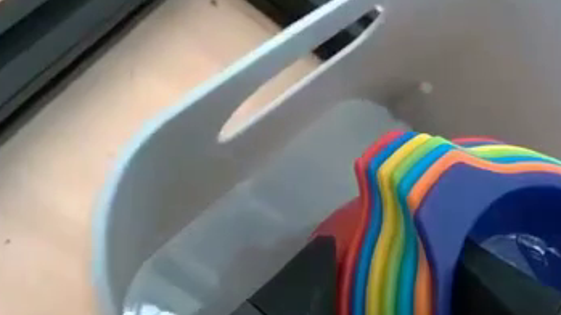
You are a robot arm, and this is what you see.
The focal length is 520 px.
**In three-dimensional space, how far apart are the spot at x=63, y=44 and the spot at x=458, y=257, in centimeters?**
About 13.6 cm.

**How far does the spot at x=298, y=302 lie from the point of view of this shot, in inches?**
About 2.9 in.

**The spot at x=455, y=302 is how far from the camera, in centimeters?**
About 8.9 cm.

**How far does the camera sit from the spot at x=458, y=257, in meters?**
About 0.089 m.

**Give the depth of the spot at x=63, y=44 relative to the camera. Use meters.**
About 0.168 m.

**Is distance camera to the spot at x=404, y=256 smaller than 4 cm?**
No.

